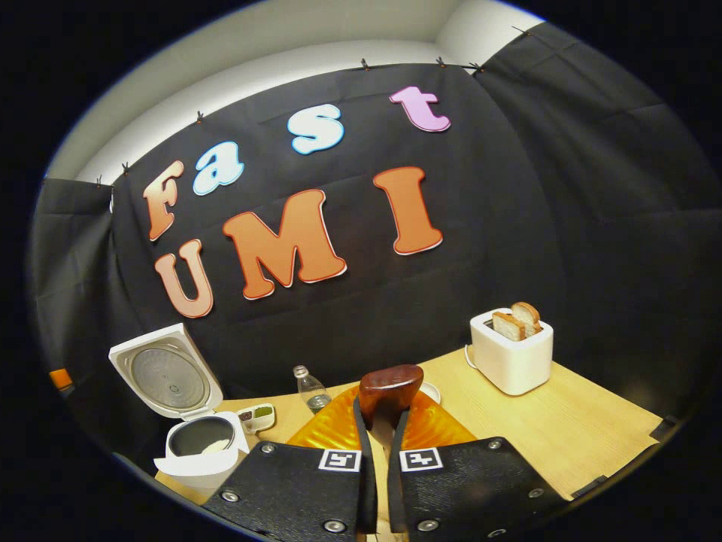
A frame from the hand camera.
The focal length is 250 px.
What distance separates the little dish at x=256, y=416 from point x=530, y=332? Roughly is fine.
77 centimetres
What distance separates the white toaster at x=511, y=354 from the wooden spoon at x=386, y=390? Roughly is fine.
40 centimetres
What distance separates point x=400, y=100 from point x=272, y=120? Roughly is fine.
48 centimetres
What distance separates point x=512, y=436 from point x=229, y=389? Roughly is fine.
100 centimetres
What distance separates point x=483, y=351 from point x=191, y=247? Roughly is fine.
99 centimetres
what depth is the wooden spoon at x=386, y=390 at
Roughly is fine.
8 centimetres
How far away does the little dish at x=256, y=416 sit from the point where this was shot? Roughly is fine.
56 centimetres
